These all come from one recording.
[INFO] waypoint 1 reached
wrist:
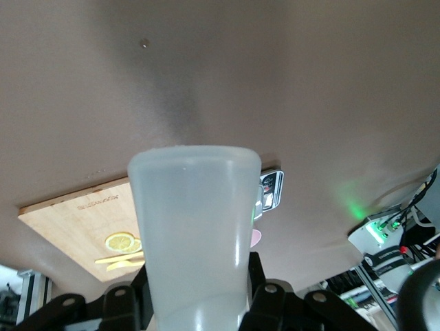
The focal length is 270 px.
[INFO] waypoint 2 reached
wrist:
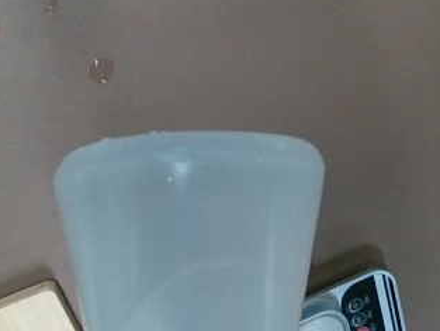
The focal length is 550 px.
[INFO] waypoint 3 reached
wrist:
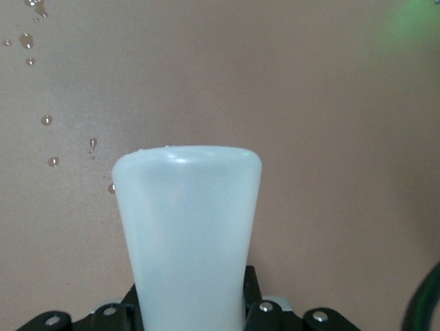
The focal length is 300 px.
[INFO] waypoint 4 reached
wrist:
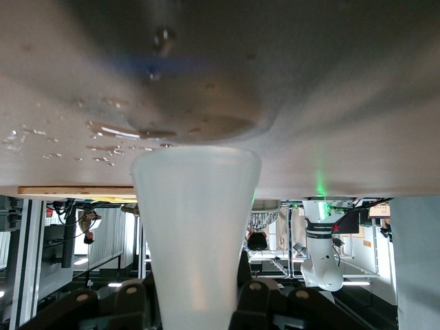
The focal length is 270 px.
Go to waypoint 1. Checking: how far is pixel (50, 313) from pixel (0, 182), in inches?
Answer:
15.2 inches
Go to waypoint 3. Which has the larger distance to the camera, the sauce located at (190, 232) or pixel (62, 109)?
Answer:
pixel (62, 109)
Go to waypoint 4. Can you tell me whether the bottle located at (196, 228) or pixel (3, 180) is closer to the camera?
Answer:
the bottle located at (196, 228)
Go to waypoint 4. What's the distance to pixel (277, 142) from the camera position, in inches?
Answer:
6.5 inches
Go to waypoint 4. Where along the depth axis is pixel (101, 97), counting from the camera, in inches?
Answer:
3.8 inches
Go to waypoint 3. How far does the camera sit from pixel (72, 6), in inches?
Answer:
13.8 inches
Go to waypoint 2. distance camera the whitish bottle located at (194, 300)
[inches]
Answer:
4.9 inches
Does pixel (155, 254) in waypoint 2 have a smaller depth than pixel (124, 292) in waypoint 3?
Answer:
yes
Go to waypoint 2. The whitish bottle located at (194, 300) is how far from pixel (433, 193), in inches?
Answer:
14.5 inches
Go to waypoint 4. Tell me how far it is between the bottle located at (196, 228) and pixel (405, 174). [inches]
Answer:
13.4 inches
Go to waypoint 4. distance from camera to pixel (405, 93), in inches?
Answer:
3.6 inches
